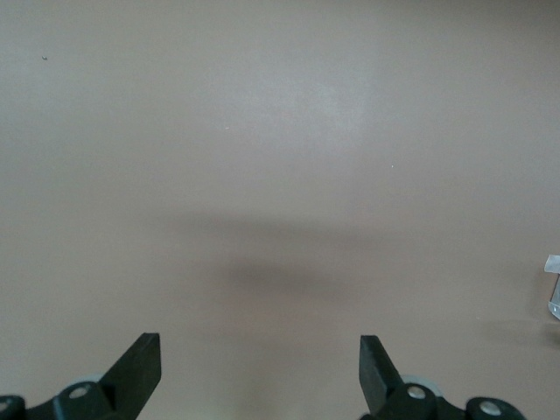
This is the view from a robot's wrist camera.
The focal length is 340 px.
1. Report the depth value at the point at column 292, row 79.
0.516 m.
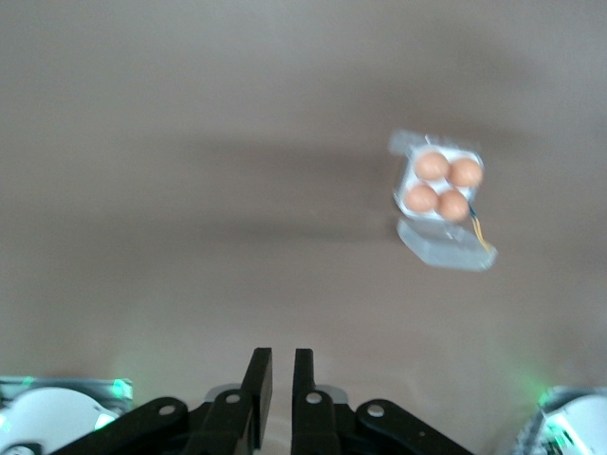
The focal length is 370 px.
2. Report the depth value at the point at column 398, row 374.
0.695 m.
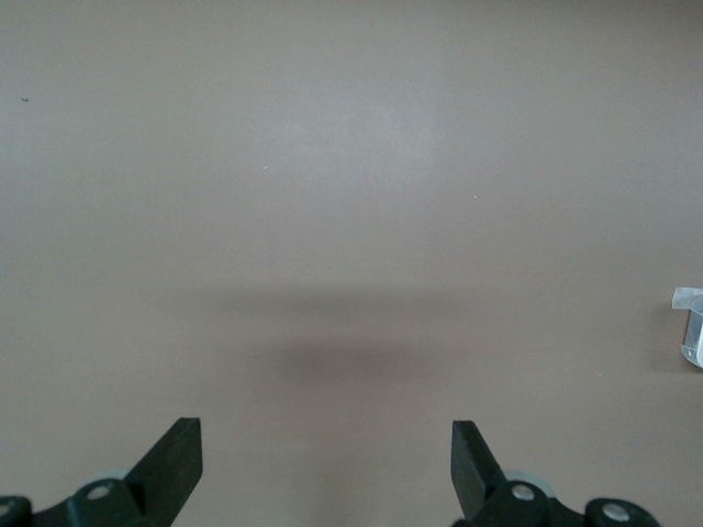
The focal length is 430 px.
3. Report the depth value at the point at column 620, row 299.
0.568 m.
